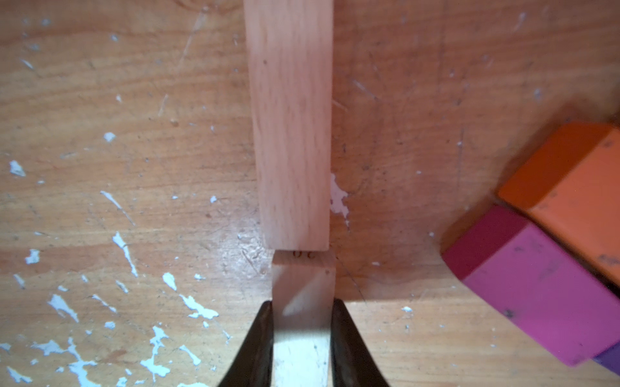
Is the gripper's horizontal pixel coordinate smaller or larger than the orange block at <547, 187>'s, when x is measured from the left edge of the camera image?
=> Smaller
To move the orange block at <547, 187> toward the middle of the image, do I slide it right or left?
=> Left
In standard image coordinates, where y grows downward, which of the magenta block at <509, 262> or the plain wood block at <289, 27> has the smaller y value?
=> The plain wood block
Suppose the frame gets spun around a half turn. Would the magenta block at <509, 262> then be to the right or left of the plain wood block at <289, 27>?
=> Left
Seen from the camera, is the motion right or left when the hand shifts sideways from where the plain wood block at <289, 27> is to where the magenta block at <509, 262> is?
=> Right
